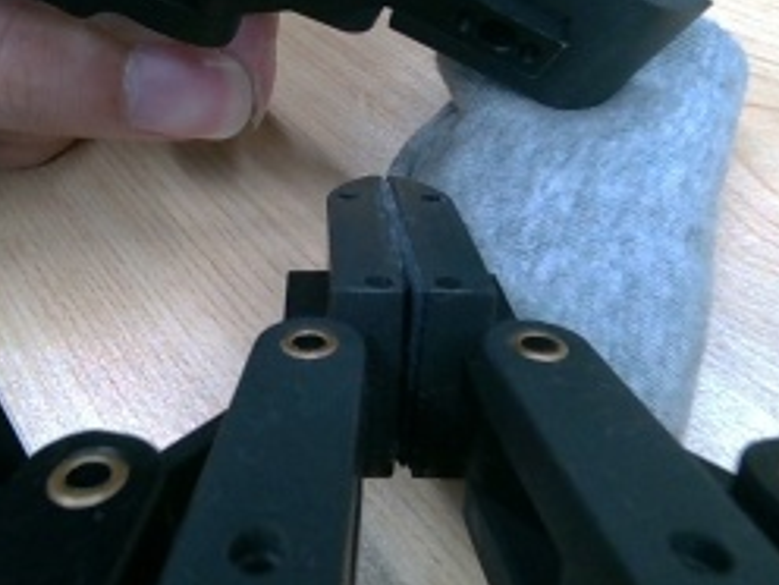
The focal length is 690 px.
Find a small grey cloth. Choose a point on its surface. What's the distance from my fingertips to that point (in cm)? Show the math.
Where the fingertips would meet: at (379, 253), depth ≈ 11.2 cm
Small grey cloth: at (604, 215), depth ≈ 9.2 cm
Ahead = object depth − fingertip depth = 9.2 − 11.2 = -2.0 cm
Right of the fingertips ≈ 2.9 cm
Down from the fingertips ≈ -0.6 cm
Distance = √(ahead² + right² + down²) = √((-2.0)² + 2.9² + (-0.6)²) = 3.6 cm
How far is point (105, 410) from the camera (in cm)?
12.0
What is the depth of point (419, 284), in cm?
7.3
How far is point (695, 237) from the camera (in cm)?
9.4
